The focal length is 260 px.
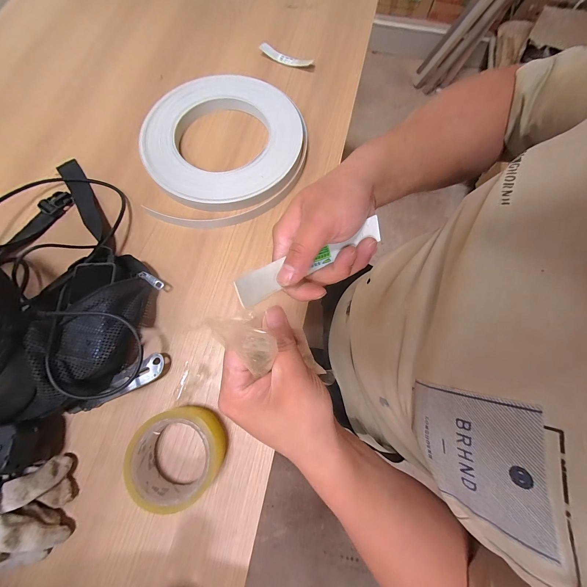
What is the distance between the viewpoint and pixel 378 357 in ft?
0.909

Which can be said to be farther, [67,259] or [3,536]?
[67,259]

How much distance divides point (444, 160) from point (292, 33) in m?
0.559

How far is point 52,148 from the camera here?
0.472 meters

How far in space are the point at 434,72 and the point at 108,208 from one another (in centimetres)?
203.9

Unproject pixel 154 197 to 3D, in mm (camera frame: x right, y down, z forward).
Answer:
(-229, -159, 434)

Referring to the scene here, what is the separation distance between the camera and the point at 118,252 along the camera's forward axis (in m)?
0.405

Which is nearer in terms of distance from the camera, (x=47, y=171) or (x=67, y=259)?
(x=67, y=259)

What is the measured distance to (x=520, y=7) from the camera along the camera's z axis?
147.0 centimetres

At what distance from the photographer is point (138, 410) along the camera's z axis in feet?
1.120

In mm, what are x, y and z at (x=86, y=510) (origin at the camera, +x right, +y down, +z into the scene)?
(-249, 261, 317)

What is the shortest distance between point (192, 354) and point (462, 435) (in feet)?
1.044

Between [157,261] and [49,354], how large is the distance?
17.2cm

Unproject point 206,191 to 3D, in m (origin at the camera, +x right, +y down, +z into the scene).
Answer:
(-0.135, -0.158, 0.408)

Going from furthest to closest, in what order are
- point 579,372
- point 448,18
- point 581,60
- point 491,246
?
point 448,18 → point 581,60 → point 491,246 → point 579,372

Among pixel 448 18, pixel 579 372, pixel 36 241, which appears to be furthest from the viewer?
pixel 448 18

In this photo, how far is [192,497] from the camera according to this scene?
282 mm

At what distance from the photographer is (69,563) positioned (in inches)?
11.81

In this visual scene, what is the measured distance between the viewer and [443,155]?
0.249m

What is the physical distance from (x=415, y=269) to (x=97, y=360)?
1.210 feet

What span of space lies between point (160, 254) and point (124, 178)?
162mm

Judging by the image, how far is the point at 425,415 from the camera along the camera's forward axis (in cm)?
19.1

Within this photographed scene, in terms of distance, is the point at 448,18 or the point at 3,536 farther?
the point at 448,18
